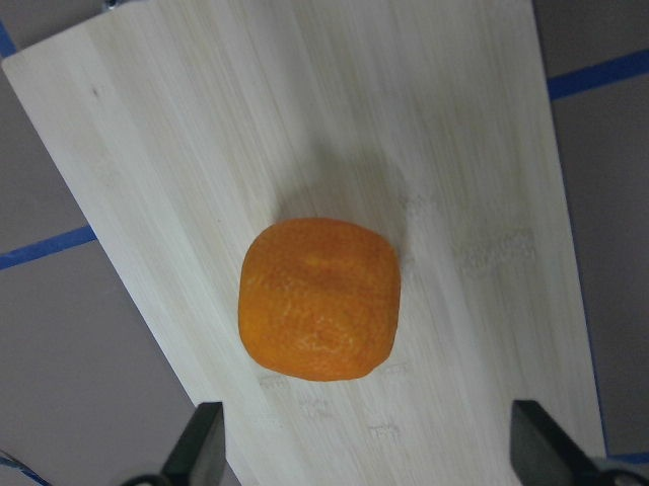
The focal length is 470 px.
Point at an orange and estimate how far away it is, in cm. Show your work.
Pixel: (320, 278)
Edges: (239, 291), (398, 307)
Apparent size = sqrt((398 - 239)**2 + (307 - 291)**2) = 160 px
Actual size ~ 6.6 cm
Depth = focal length * actual size / apparent size = 470 * 6.6 / 160 = 19.4 cm
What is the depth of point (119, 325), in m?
0.304
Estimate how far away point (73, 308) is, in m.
0.305
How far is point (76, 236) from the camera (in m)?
0.278
